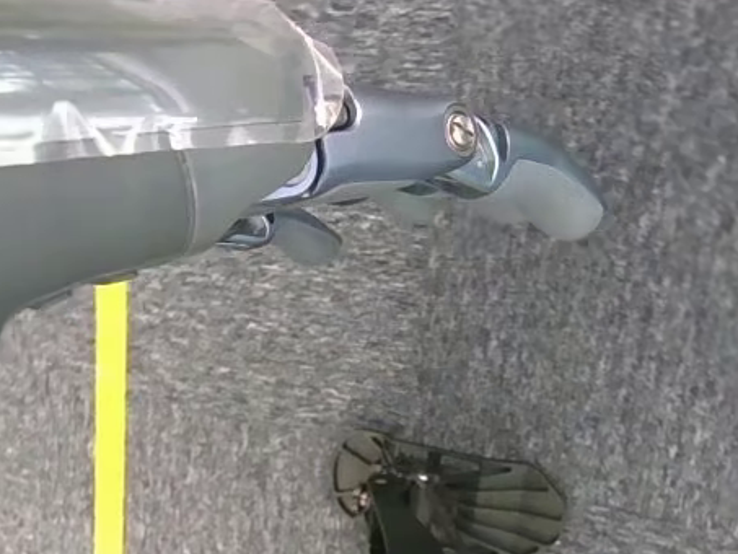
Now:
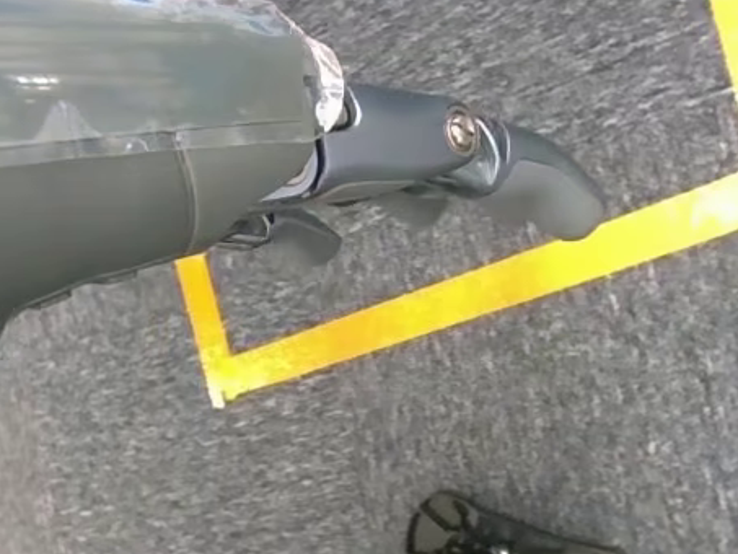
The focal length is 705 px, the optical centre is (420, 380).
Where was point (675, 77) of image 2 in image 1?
out of view
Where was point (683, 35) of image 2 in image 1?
out of view
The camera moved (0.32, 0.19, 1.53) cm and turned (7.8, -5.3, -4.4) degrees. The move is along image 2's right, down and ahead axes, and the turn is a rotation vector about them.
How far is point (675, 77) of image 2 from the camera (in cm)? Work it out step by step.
In image 1: out of view, so can't triangulate
Estimated depth ≈ 20.6 cm
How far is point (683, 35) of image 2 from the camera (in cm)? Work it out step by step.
In image 1: out of view, so can't triangulate
Estimated depth ≈ 20.3 cm
